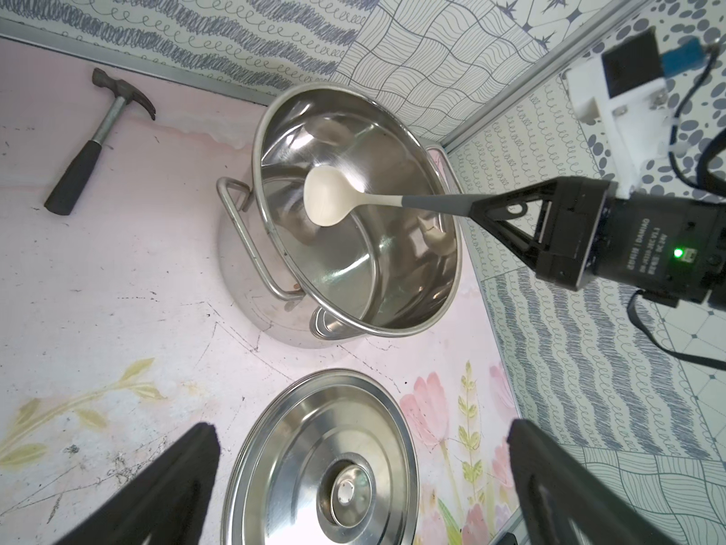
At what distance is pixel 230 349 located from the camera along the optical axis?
0.35 meters

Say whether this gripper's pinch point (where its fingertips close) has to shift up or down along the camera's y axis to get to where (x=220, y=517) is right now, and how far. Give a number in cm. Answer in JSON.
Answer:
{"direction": "down", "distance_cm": 17.8}

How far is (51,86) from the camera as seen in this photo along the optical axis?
0.32m

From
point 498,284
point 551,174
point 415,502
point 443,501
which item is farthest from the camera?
point 498,284

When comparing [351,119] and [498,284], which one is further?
[498,284]

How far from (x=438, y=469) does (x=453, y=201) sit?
1.300 feet

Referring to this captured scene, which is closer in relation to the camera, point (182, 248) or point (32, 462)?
point (32, 462)

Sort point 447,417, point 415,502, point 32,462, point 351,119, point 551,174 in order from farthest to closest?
1. point 551,174
2. point 447,417
3. point 415,502
4. point 351,119
5. point 32,462

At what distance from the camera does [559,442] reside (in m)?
0.66

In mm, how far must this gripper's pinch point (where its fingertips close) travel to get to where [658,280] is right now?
199

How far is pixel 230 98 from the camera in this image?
44.1cm

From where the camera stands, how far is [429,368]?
528 millimetres

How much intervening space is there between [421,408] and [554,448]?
1.459 ft

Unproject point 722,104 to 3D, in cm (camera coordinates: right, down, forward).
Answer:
(53.0, -23.2, 44.2)

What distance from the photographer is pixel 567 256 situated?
19.1 centimetres

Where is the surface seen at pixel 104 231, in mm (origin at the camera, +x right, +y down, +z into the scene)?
(-266, -40, 312)

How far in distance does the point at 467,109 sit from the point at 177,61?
22.63 inches

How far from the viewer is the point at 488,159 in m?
0.74

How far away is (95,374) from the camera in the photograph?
0.920 ft

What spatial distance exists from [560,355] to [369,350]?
442 millimetres

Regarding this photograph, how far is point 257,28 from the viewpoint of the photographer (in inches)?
15.78

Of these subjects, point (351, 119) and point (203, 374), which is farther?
point (351, 119)

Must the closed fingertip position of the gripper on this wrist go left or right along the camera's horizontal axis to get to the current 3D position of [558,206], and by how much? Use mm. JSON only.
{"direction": "right", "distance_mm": 131}

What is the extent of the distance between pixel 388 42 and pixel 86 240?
47.4 cm

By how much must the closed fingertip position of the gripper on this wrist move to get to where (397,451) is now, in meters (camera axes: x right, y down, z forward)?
(0.048, 0.186, 0.337)

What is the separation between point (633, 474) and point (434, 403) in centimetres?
40.0

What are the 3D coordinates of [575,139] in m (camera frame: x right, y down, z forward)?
(0.417, -0.244, 0.591)
